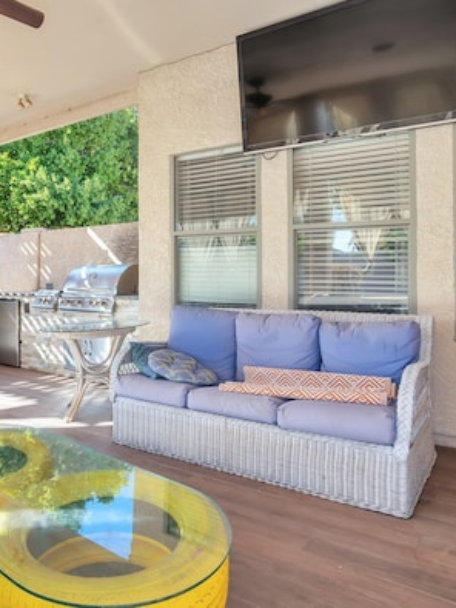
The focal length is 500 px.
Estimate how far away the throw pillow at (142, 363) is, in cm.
351.9
